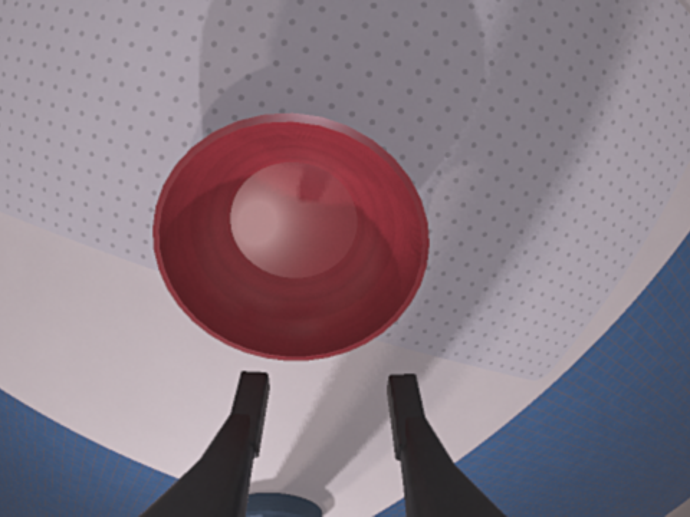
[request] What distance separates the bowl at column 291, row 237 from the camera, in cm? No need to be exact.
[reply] Around 19 centimetres
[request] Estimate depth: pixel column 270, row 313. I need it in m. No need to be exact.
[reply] Around 0.19 metres
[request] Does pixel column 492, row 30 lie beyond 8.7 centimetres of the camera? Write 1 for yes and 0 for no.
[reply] 1
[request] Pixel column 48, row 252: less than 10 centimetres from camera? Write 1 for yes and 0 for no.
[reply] 0
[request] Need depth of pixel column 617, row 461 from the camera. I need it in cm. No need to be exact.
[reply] Around 156 centimetres
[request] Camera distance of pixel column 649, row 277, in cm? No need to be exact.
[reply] Around 22 centimetres
